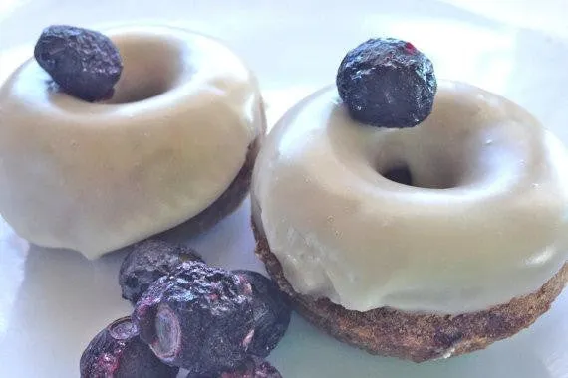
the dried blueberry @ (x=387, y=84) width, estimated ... 16 millimeters
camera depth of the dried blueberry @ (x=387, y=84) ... 175 millimeters
